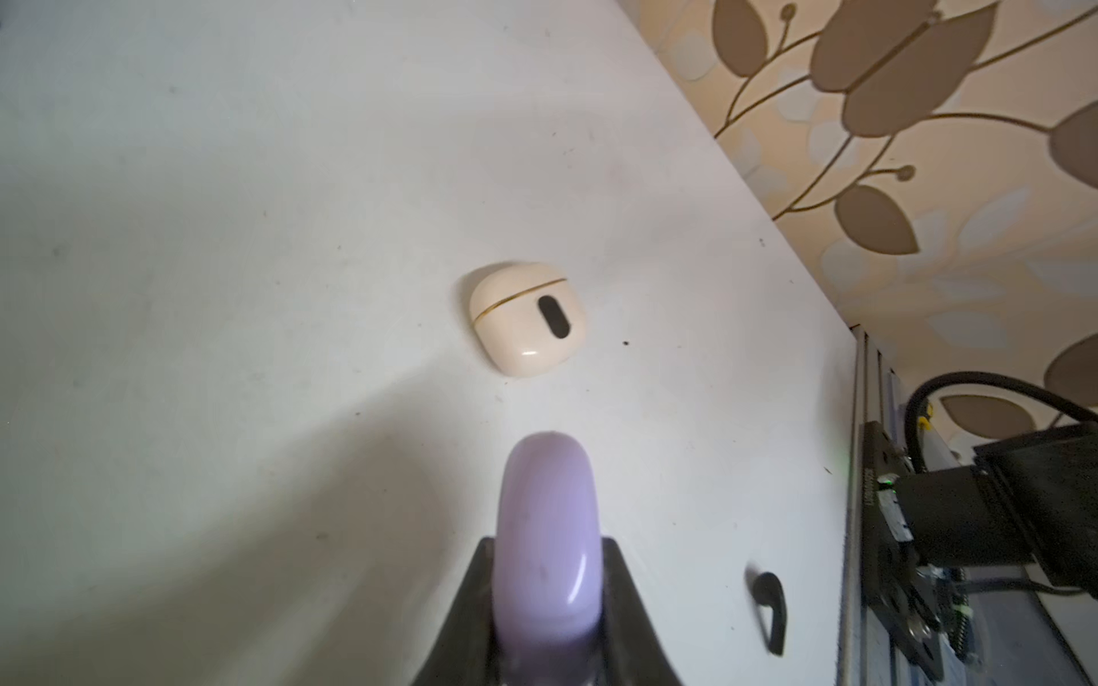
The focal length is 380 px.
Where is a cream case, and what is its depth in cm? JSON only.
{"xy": [528, 315], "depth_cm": 15.1}
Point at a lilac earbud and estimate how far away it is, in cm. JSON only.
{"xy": [546, 565], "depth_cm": 7.9}
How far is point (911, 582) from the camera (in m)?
0.26
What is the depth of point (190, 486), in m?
0.09
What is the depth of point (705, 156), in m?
0.44
